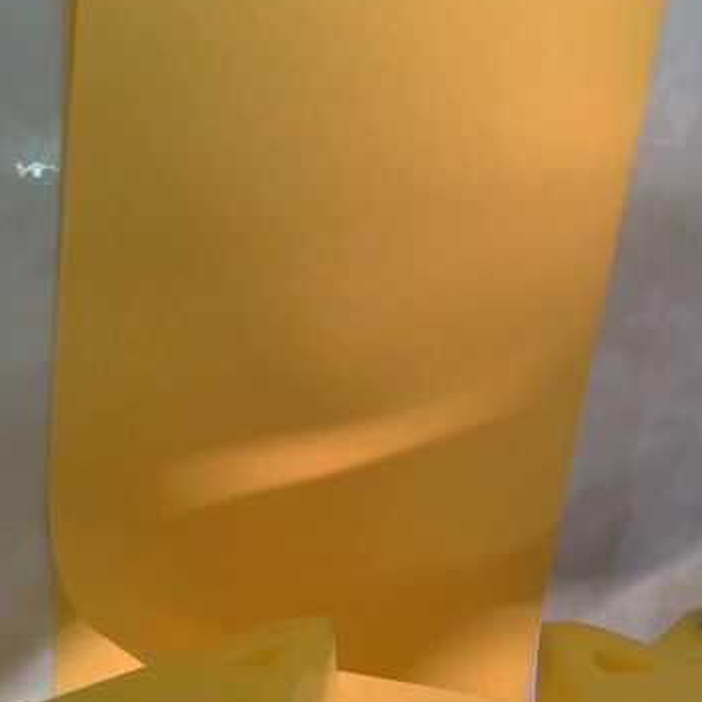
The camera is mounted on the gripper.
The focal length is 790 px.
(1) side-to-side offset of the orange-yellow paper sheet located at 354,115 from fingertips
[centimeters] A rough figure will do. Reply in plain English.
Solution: The left/right gap between the gripper fingers and the orange-yellow paper sheet located at 354,115 measures 1 centimeter left.
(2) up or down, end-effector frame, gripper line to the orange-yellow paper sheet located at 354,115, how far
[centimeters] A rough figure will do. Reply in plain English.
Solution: The up/down offset of the orange-yellow paper sheet located at 354,115 from the tool axis, in the gripper's frame, is 6 centimeters up.
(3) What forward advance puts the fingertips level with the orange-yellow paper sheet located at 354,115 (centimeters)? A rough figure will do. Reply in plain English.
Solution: In the gripper's forward direction, the gap from the tips to the orange-yellow paper sheet located at 354,115 measures 4 centimeters.
